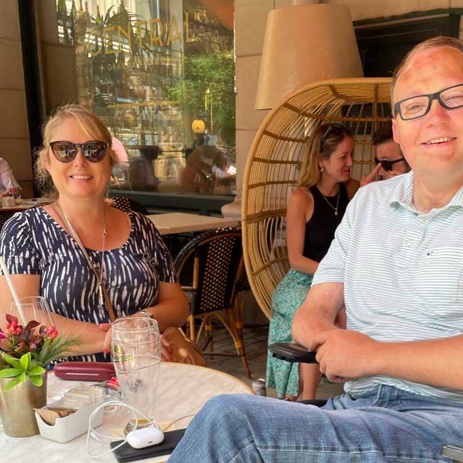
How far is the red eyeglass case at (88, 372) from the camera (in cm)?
150.4
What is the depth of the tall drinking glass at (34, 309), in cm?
141.7
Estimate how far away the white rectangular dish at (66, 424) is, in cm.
121.9
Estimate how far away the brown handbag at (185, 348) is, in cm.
181.5
